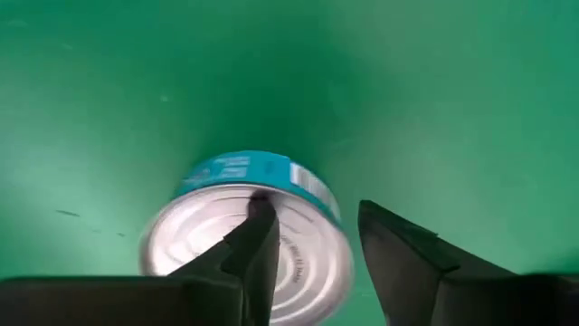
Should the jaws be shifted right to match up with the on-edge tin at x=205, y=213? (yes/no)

No.

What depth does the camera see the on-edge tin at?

0.11 metres.

